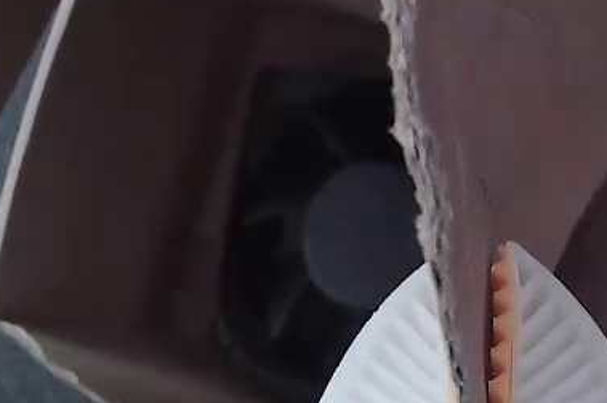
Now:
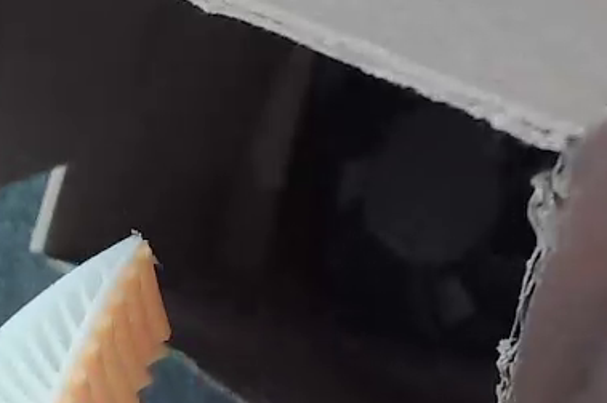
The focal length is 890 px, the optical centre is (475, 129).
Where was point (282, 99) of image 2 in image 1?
[228, 157]
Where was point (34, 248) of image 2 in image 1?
out of view
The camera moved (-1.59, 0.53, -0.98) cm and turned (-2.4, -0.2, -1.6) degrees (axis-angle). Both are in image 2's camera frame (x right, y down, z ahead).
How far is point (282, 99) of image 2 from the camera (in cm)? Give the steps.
In image 1: (228, 157)
Lens distortion: too large to triangulate
Estimated depth: about 30.2 cm
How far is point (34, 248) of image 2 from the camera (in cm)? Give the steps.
In image 1: out of view, so can't triangulate
Estimated depth: about 22.4 cm
